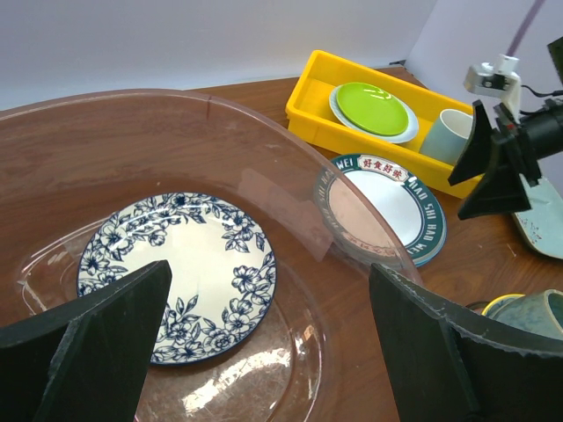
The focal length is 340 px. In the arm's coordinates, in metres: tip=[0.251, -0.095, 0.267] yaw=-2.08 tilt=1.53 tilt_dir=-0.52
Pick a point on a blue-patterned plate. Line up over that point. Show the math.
Blue-patterned plate: at (215, 248)
Spot straight below the gripper: (224, 396)
Offset right in the image ≈ -0.029 m
Offset up in the image ≈ 0.165 m
Image right, in the arm's axes = (cos(yaw), sin(yaw)) = (cos(-2.08), sin(-2.08)) = (-0.487, -0.873)
Image up, in the arm's axes = (-sin(yaw), cos(yaw)) = (0.873, -0.487)
Move = offset right × image right + offset up × image up = -0.029 × (-0.487, -0.873) + 0.165 × (0.873, -0.487) = (0.158, -0.055) m
Goal = tip + move = (0.251, -0.095) + (0.158, -0.055) = (0.409, -0.150) m
Distance to move = √(0.158² + (-0.055)²) = 0.167 m
Lined up already (within 0.02 m)? 0.167 ≥ 0.02, so no
